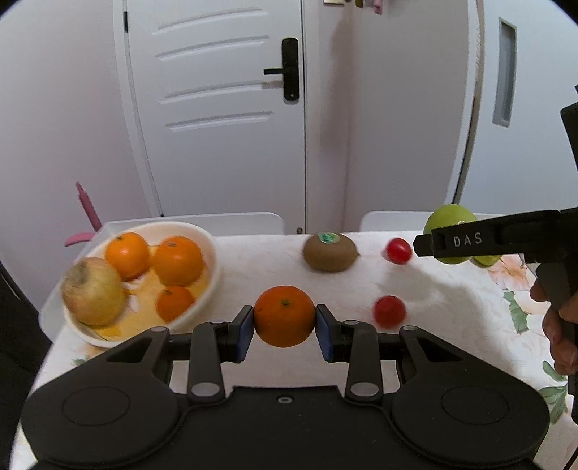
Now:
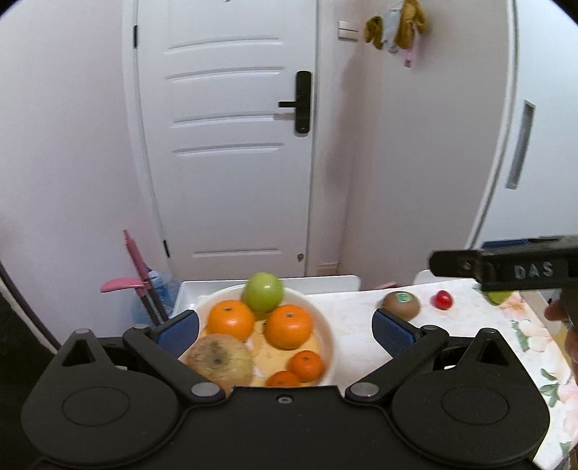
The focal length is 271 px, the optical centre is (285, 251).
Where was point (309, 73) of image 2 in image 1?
[295, 40]
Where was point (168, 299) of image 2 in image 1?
hidden
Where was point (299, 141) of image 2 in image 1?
[289, 108]
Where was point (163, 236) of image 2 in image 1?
[160, 208]
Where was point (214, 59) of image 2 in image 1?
[200, 34]
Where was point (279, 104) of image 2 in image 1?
[264, 71]
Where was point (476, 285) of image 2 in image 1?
hidden
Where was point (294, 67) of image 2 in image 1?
[279, 35]
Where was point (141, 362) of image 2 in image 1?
on the gripper
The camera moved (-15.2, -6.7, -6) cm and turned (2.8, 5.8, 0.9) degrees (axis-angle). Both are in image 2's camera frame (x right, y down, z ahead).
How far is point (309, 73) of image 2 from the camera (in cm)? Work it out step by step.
Same point in image 1: (295, 40)
Lens distortion: too large to triangulate
Estimated depth ≈ 89.5 cm
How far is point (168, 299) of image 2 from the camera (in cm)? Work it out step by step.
Same point in image 1: hidden, so can't triangulate
Estimated depth ≈ 83.5 cm
